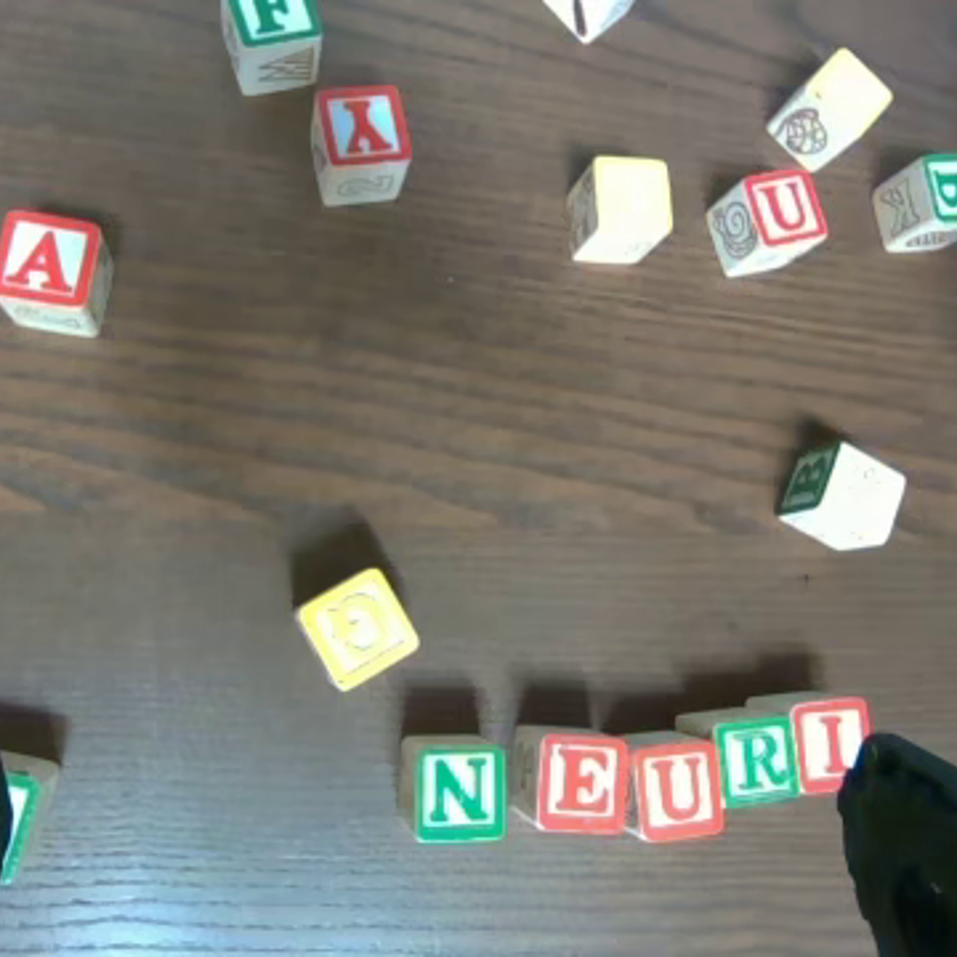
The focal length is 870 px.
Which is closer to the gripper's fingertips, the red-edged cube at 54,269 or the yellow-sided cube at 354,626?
the yellow-sided cube
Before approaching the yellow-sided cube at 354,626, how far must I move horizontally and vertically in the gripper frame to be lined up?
2.0 cm to the left, 9.2 cm down
